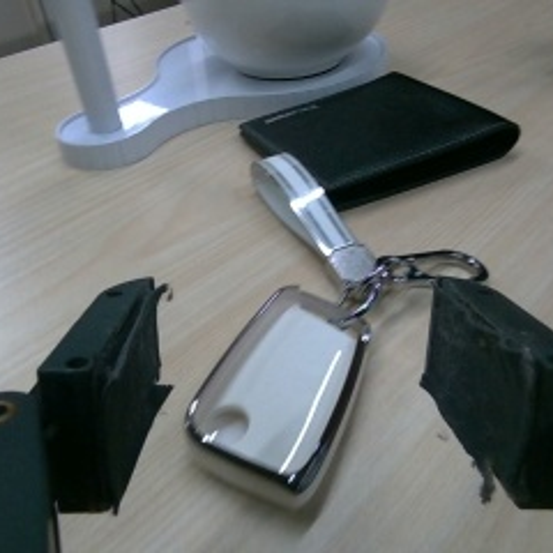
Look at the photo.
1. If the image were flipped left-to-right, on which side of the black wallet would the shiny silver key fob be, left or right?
right
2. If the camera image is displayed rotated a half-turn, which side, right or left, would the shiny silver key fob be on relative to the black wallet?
right
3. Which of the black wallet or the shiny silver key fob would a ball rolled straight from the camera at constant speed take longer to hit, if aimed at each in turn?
the black wallet
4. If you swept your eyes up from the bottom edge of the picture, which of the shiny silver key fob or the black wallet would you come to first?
the shiny silver key fob
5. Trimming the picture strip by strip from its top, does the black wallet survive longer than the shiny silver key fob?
no
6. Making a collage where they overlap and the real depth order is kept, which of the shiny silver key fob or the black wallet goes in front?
the shiny silver key fob
